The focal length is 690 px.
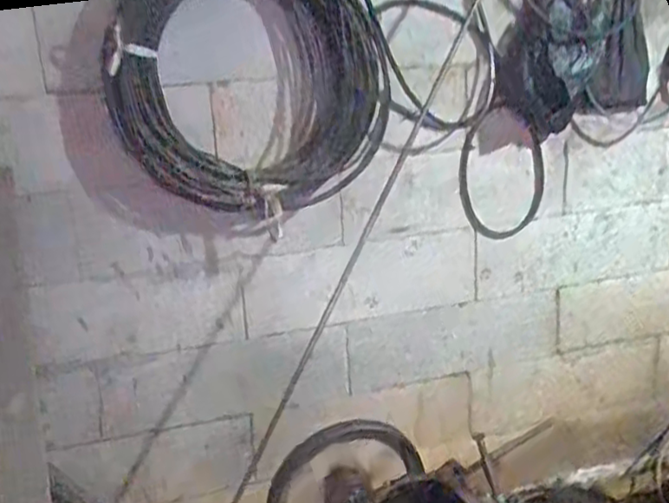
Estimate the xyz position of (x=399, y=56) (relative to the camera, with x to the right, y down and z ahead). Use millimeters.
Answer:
(138, -417, 1471)

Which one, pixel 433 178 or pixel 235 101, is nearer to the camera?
pixel 235 101

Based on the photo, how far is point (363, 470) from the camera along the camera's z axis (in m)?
0.954

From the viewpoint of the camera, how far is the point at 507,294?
177.8 centimetres

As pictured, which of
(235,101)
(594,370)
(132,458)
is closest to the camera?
(235,101)

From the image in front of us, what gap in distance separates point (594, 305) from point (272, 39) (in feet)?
3.761

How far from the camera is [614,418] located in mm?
1985

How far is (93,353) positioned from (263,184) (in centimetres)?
56.6

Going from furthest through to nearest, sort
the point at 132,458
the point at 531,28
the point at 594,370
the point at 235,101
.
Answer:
the point at 594,370
the point at 132,458
the point at 531,28
the point at 235,101

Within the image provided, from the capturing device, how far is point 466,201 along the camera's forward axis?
1658 millimetres

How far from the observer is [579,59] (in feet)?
5.237

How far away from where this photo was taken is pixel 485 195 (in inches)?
65.34

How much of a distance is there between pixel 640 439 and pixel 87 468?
1.551 m

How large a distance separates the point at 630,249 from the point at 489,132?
1.799 feet

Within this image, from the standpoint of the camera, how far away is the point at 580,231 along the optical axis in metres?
1.767

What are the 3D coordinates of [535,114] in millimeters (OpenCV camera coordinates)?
(473, -324, 1619)

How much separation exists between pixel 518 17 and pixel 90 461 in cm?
145.1

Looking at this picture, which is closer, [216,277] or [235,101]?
[235,101]

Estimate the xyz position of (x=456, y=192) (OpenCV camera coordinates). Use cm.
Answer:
(29.1, -14.2, 164.0)

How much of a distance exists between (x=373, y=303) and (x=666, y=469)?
3.452 ft

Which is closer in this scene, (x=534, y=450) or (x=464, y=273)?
(x=464, y=273)

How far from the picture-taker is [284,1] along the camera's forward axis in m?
1.228

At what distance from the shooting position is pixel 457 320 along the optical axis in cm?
176.5
